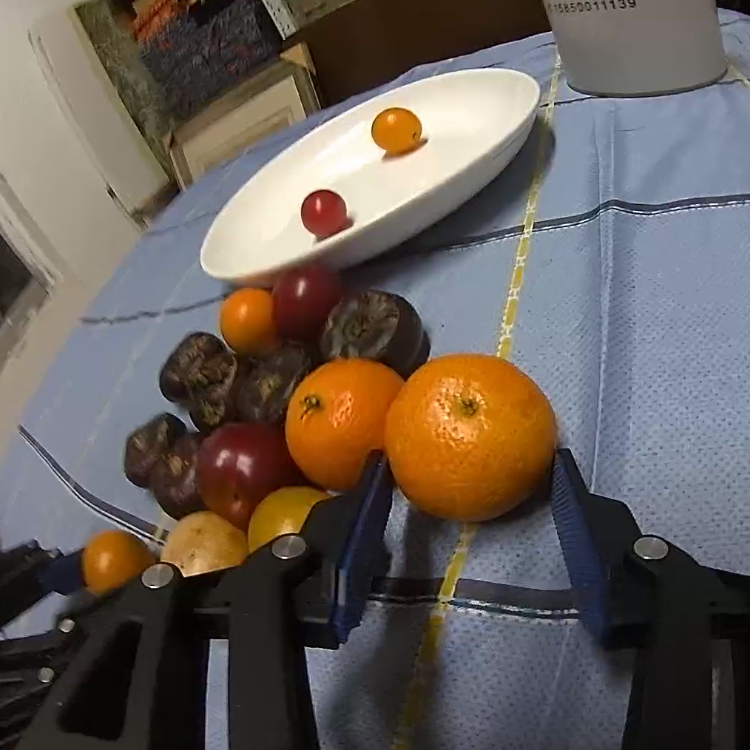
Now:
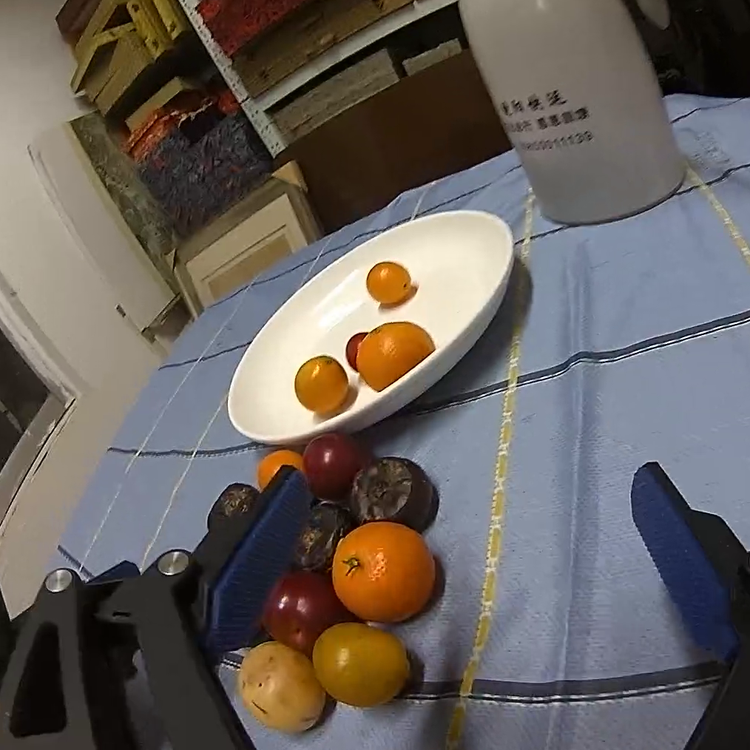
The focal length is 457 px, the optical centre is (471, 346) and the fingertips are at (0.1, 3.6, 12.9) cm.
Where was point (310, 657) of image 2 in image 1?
[245, 531]
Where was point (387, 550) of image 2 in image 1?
[357, 389]
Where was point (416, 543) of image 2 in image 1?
[397, 386]
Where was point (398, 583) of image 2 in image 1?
[368, 432]
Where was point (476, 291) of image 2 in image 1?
[493, 128]
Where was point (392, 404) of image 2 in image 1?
[384, 237]
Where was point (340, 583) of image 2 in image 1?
[293, 432]
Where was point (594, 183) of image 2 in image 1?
[630, 56]
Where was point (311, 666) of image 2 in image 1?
[245, 542]
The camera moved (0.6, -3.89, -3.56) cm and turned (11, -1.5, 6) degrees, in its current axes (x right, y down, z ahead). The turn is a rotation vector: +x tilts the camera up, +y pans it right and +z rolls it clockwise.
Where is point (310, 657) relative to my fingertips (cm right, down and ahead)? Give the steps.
In image 1: (245, 531)
Lens distortion: too large to triangulate
Estimated depth ≈ 15.5 cm
Right of the camera ≈ -7.0 cm
Down from the camera ≈ 13.5 cm
Offset = (right, down, depth) - fingertips = (-7.0, 13.5, 15.5) - (0.1, 3.6, 12.9) = (-7.1, 9.9, 2.6) cm
Is that point where the fingertips would close? no
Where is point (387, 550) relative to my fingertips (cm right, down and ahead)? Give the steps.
In image 1: (357, 389)
Lens distortion: too large to triangulate
Estimated depth ≈ 16.5 cm
Right of the camera ≈ -3.3 cm
Down from the camera ≈ 8.0 cm
Offset = (right, down, depth) - fingertips = (-3.3, 8.0, 16.5) - (0.1, 3.6, 12.9) = (-3.4, 4.4, 3.6) cm
Is that point where the fingertips would close? no
